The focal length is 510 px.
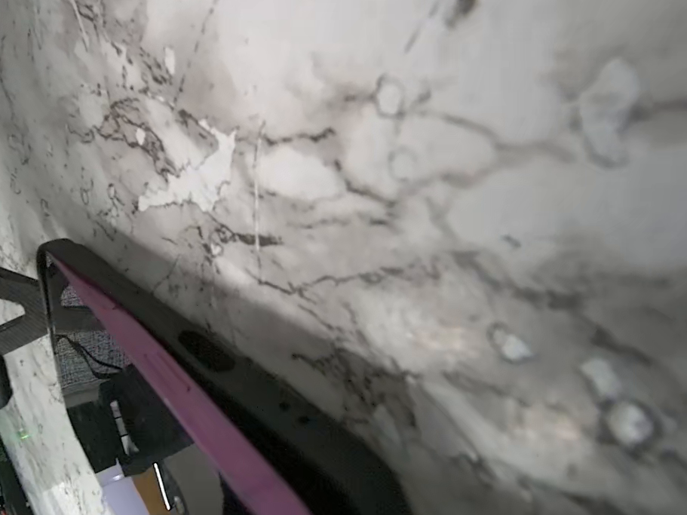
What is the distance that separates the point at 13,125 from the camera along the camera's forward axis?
0.191 meters

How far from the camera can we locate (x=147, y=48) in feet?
0.370

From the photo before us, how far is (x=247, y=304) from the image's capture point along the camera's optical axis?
0.107 meters

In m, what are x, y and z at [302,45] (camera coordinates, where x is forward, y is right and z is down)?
(0.083, -0.008, -0.032)

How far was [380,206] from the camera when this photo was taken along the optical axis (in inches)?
3.13

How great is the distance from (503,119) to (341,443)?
56 mm

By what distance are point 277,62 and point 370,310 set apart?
43 millimetres

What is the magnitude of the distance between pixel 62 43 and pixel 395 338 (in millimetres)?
135

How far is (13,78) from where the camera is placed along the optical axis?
18.2 centimetres

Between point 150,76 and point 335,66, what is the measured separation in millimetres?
58

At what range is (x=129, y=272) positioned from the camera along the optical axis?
144 mm

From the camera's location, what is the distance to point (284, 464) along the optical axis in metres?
0.087

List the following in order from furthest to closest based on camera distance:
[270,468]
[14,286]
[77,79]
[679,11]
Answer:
[14,286] > [77,79] > [270,468] > [679,11]

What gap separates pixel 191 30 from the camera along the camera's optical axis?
0.101m

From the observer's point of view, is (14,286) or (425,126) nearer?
(425,126)

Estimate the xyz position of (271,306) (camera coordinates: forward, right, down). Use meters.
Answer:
(0.102, -0.015, 0.009)

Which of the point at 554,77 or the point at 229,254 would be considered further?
the point at 229,254

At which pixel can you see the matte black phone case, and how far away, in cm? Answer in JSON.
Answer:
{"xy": [295, 409], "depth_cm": 9.6}
